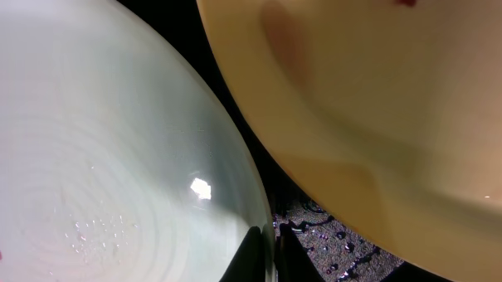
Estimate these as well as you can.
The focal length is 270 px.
Getting the TCP in line with the plate at (134, 202) takes 5 centimetres to the left and 1 centimetre up.
